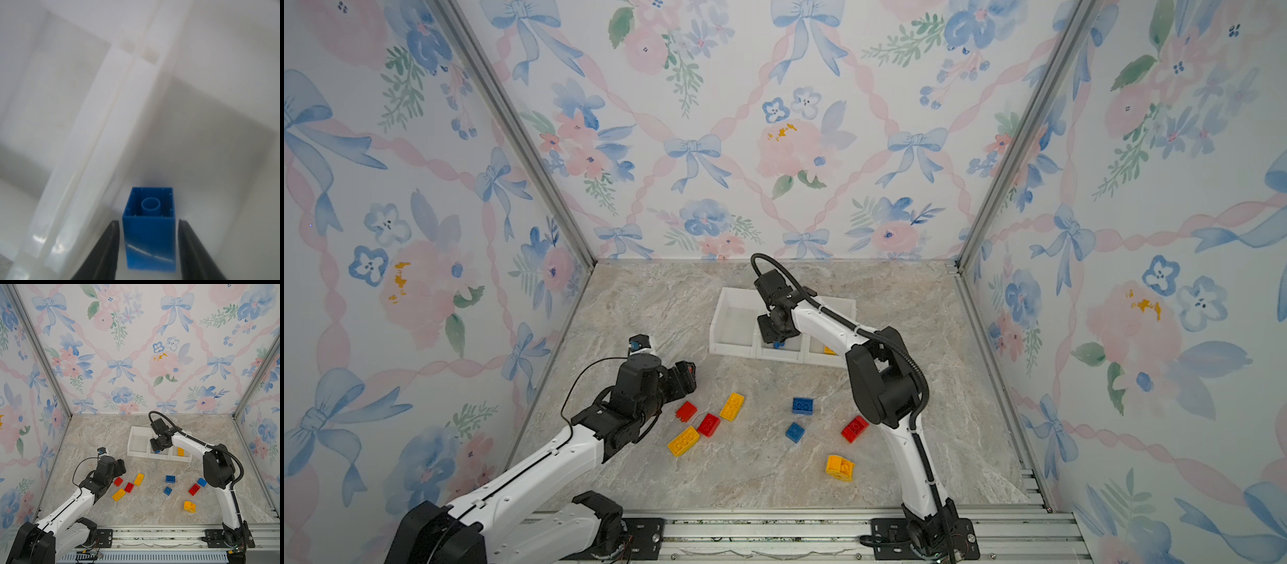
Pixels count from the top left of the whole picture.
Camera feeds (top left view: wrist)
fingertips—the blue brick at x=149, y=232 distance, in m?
around 0.003 m
